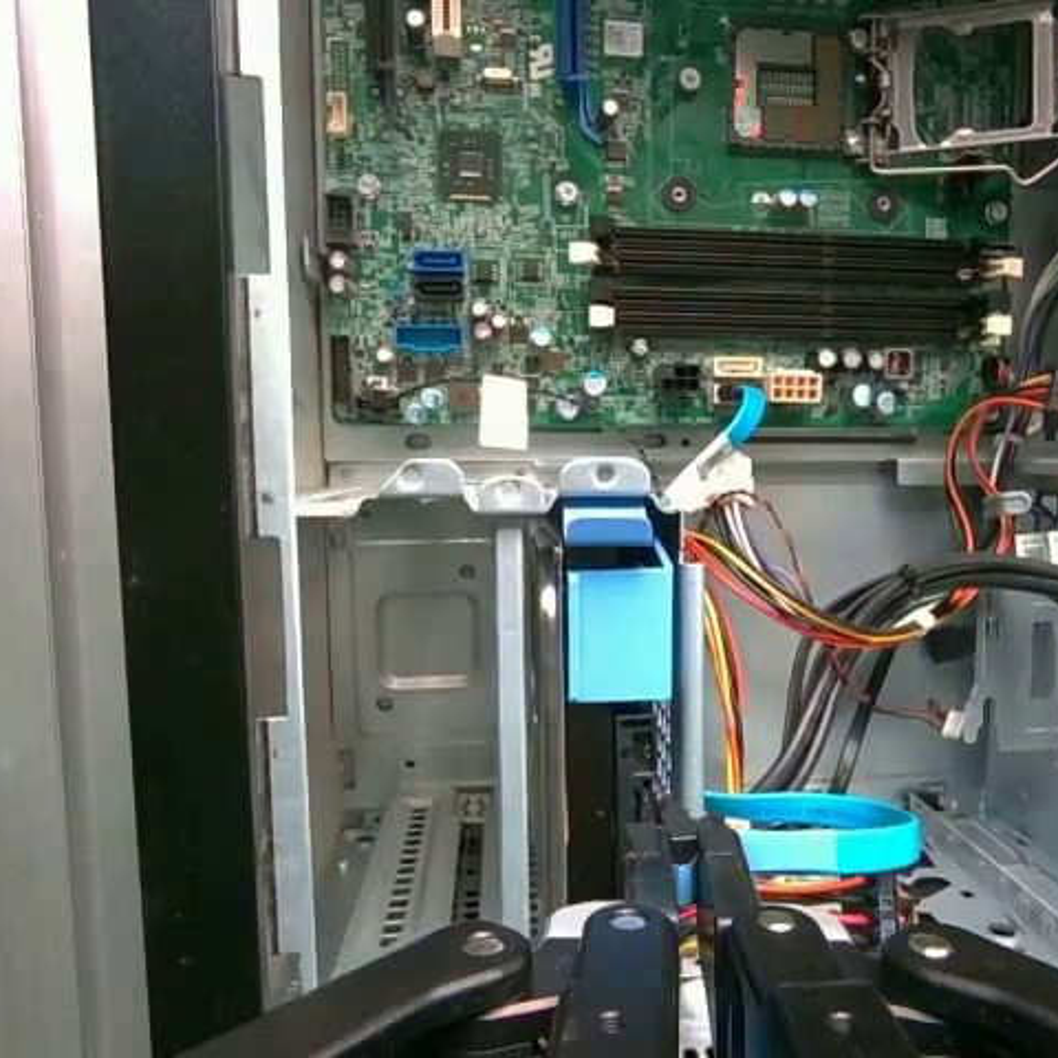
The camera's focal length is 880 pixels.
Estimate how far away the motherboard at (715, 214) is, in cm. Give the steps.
Real size ≈ 24.2 cm
Endpoints: (325, 214), (1008, 214)
Size in the image = 1008 − 325 = 683 px
Depth = focal length × real size ÷ size in the image = 880 × 24.2 ÷ 683 = 31.2 cm
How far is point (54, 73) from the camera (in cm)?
28.9
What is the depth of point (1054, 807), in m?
0.306
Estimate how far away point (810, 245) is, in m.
0.309
